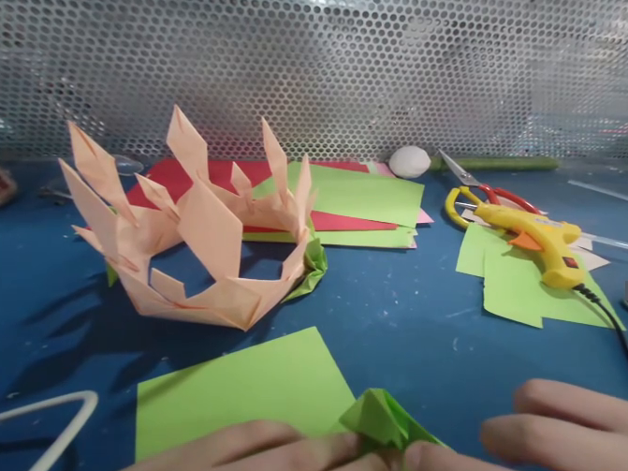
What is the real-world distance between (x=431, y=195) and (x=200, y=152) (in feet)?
0.922

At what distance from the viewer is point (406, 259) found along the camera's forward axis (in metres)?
0.273

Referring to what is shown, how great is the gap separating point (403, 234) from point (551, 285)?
0.464 ft

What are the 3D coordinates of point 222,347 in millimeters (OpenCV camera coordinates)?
(-57, 95, 204)

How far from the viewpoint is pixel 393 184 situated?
0.399 m

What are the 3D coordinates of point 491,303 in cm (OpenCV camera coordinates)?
(14.1, 7.2, 22.5)

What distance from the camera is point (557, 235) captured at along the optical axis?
26.4 cm

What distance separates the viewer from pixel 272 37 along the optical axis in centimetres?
33.5

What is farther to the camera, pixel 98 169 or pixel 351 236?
pixel 351 236

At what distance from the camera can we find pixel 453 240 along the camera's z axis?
29.6 cm

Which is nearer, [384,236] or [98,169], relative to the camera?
[98,169]

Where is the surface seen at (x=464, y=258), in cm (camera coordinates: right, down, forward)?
(14.5, 2.9, 27.3)

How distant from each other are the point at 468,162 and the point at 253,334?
435 mm

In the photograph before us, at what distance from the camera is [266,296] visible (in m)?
0.200

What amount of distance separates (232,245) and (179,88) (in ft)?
1.163

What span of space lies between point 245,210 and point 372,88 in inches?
11.15

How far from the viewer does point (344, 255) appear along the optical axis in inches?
11.06

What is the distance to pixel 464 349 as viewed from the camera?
0.195 meters

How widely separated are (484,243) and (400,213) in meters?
0.098

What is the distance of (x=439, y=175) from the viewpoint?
0.442 metres
